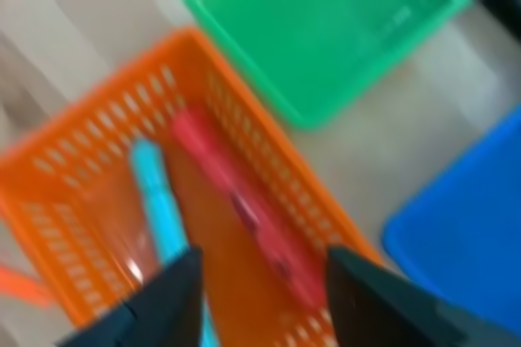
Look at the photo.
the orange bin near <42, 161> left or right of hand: Left.
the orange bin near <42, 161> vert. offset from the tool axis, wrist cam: 0.005 m up.
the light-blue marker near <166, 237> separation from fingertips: 0.102 m.
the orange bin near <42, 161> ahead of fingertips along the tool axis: 0.083 m.
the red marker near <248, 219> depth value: 0.212 m.
